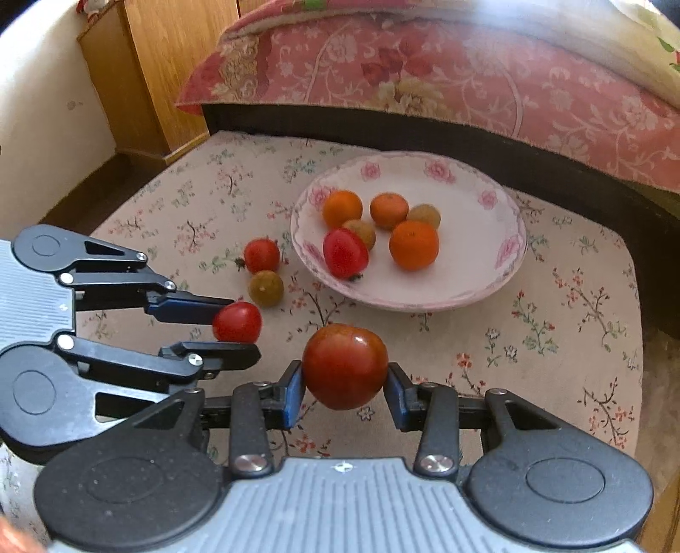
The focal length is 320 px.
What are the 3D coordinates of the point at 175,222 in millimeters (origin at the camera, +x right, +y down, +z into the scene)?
(-182, -79, 304)

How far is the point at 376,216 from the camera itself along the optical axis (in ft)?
0.808

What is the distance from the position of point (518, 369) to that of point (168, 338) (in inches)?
9.98

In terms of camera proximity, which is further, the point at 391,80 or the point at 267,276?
the point at 391,80

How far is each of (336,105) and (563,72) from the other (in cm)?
25.4

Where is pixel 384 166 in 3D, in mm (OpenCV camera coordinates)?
(40, -122, 283)

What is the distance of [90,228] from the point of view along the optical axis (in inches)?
32.12

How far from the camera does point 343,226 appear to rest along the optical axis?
22.9 cm

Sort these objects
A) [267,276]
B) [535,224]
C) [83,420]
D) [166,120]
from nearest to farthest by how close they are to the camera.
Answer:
[83,420] < [267,276] < [535,224] < [166,120]

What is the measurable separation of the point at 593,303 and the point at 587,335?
3.5 cm

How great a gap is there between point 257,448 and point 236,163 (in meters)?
0.380

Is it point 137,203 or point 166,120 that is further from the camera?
point 166,120

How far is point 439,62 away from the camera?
0.797ft

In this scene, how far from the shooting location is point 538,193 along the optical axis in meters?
0.270

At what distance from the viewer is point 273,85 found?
348mm

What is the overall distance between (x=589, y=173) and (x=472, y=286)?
0.625 feet

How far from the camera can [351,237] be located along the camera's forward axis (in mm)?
207

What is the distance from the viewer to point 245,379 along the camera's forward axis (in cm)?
19.7

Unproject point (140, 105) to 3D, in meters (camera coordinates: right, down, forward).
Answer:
(-0.549, -0.511, 0.608)

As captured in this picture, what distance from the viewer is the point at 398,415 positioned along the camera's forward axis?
0.101 meters

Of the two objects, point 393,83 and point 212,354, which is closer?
point 212,354

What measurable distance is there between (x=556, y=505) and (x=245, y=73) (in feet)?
1.638

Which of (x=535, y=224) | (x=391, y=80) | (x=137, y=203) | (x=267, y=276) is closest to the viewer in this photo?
(x=267, y=276)
